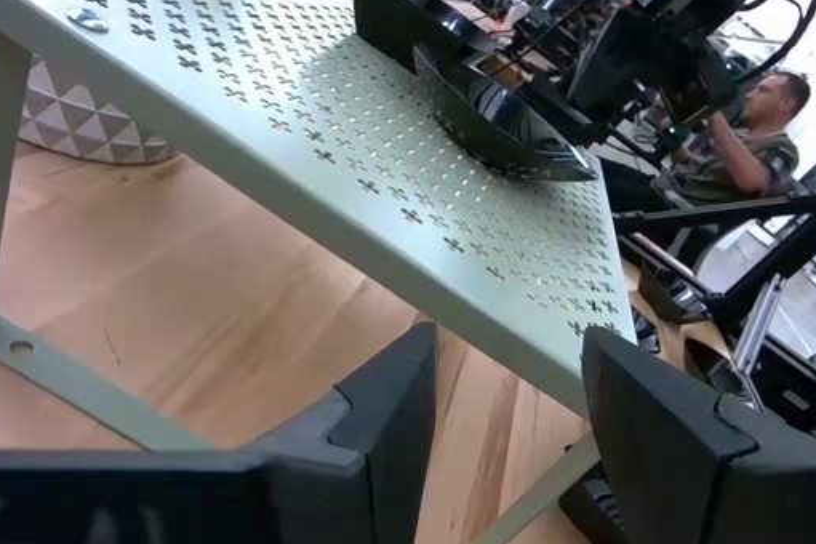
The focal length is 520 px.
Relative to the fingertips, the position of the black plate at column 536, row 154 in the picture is higher.
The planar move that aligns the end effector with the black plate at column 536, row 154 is 17 millimeters to the right and 23 millimeters up.
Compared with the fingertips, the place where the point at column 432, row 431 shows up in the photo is lower.
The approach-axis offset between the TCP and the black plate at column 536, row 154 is 130 millimeters.
